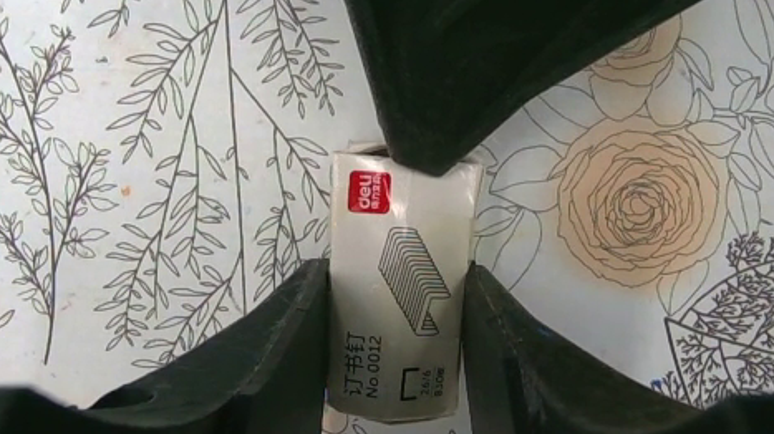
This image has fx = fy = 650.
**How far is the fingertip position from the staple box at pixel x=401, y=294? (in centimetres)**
1.8 centimetres.

